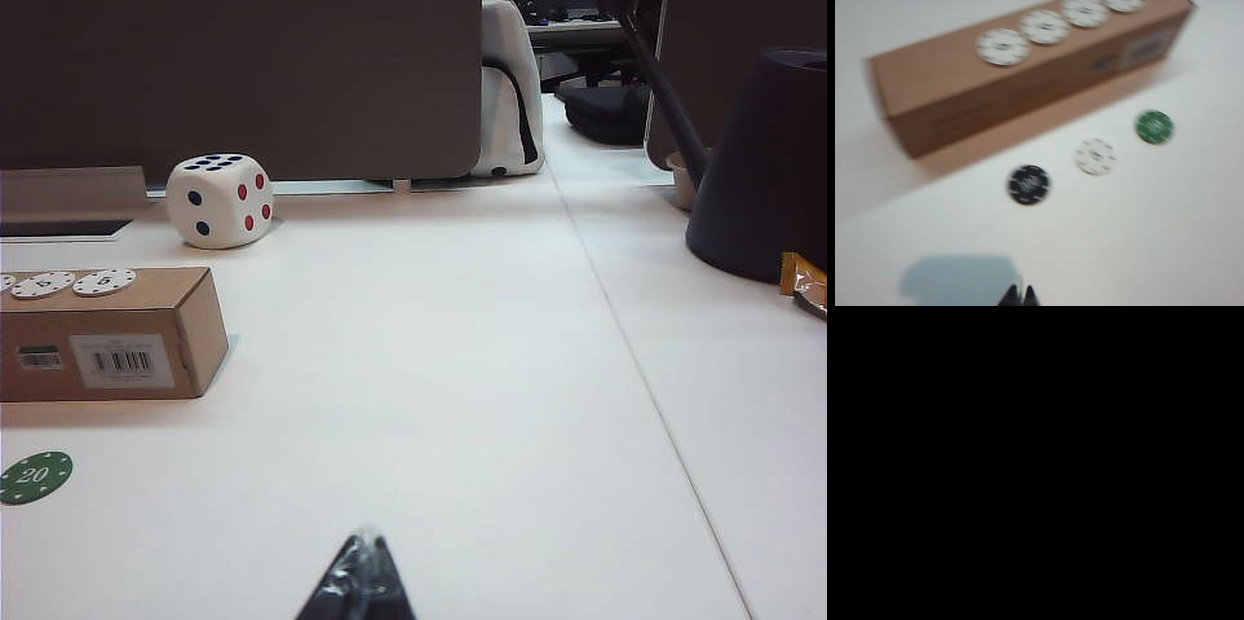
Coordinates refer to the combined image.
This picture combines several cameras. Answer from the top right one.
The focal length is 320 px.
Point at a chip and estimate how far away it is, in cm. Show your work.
Location: (1154, 127)
Opposite edges: (1136, 118), (1172, 136)
Apparent size = √((1172 - 1136)² + (136 - 118)²) = 40 px
Physical size ≈ 4.0 cm
Distance from the camera = focal length · physical size / apparent size = 320 · 4.0 / 40 = 32.0 cm
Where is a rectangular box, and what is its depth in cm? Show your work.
Location: (1031, 78)
Opposite edges: (885, 110), (1188, 14)
Apparent size = √((1188 - 885)² + (110 - 14)²) = 318 px
Physical size ≈ 28.3 cm
Distance from the camera = focal length · physical size / apparent size = 320 · 28.3 / 318 = 28.5 cm
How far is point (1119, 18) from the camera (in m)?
0.292
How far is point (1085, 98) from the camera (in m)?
0.336
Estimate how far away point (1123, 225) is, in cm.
28.5
